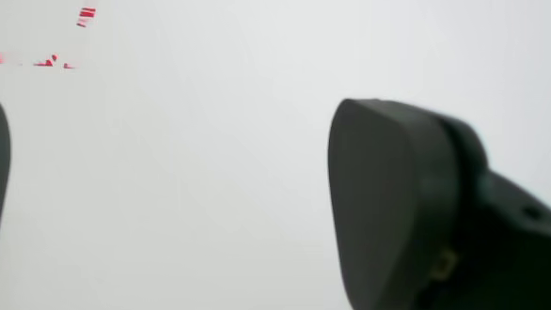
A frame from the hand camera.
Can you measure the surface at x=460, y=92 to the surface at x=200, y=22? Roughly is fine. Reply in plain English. 14 cm or so.
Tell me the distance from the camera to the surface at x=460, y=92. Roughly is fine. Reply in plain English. It's roughly 26 cm from the lens.
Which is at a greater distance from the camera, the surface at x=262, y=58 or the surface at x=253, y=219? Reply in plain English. the surface at x=262, y=58
